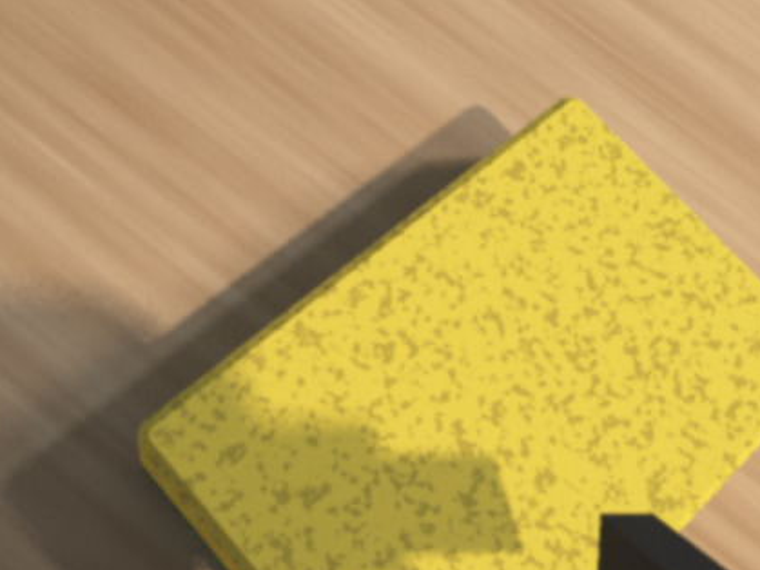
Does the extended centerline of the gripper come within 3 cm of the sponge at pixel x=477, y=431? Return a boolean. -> False
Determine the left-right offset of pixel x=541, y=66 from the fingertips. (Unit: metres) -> From here, 0.072 m to the right.
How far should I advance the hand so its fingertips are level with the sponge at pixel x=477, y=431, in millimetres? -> Estimated 27 mm.
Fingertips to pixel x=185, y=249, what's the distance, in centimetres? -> Something like 7.6 cm.
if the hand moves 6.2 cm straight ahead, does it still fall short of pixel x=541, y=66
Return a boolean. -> True
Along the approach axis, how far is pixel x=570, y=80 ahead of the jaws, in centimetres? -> Around 9.5 cm forward.
